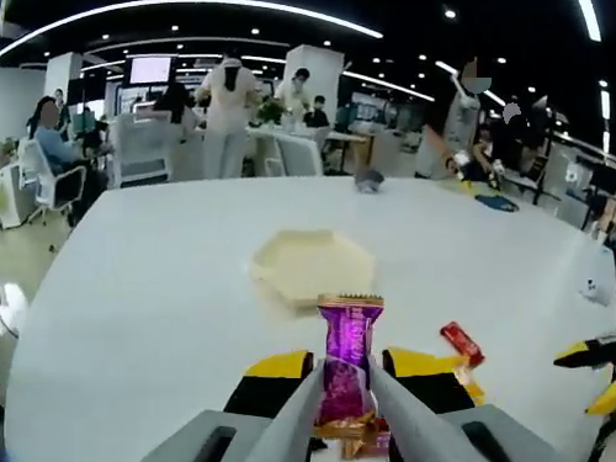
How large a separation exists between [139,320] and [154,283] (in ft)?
0.288

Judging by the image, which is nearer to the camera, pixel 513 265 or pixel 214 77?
pixel 513 265

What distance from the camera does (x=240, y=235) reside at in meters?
0.562

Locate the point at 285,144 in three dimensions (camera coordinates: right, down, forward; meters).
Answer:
(-0.124, -0.439, 1.289)

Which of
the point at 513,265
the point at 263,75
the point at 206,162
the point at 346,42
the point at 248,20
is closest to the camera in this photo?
the point at 513,265

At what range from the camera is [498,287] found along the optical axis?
1.470 feet

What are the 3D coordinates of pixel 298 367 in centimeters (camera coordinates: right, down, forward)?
(-0.5, 5.1, 8.8)

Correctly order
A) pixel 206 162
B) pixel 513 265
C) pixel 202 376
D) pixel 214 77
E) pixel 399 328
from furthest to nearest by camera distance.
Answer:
pixel 206 162 → pixel 214 77 → pixel 513 265 → pixel 399 328 → pixel 202 376

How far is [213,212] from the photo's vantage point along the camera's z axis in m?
0.659

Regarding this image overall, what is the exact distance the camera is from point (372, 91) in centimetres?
506.1

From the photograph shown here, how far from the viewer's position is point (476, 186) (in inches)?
56.54

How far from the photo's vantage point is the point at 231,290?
1.313 feet

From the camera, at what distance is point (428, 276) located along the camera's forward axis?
48.1 cm

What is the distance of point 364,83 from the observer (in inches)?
198.07

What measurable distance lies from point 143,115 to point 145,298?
6.155 ft

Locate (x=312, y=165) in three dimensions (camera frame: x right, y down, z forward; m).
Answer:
(0.016, -0.291, 1.145)

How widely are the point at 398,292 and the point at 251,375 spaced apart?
1.288 feet

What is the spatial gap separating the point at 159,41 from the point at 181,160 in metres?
3.952

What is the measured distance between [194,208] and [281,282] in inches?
15.62

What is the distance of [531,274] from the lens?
19.75 inches

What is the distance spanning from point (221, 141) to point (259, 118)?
1164 mm

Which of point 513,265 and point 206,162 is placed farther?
point 206,162

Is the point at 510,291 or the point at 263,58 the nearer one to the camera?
the point at 510,291
